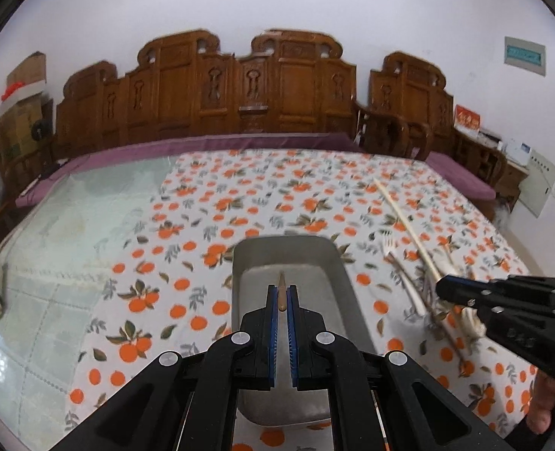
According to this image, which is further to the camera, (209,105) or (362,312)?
(209,105)

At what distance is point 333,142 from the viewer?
3.724ft

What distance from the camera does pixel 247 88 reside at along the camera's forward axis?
1138 millimetres

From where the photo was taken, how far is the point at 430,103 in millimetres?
1180

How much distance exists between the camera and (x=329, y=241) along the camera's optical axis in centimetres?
28.2

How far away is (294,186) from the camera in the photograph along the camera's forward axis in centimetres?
50.3

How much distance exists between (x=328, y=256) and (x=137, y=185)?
19.35 inches

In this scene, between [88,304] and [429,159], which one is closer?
[88,304]

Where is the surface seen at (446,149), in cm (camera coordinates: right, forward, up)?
(121.9, 129.4, 56.4)

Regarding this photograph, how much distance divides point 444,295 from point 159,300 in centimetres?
31.0

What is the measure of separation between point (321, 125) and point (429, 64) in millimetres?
958

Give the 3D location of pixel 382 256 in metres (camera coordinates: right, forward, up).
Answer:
(0.166, 0.338, -0.047)

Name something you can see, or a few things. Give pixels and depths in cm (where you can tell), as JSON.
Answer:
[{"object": "pale chopstick", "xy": [407, 227], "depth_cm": 40.2}, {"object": "grey metal tray", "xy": [343, 280], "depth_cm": 25.2}, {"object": "dark brown chopstick", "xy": [281, 291]}]

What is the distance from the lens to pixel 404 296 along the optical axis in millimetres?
274

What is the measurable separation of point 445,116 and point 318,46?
999mm

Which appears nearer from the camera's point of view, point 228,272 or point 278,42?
point 228,272

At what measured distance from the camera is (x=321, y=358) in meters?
0.07

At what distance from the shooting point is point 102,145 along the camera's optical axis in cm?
115.1
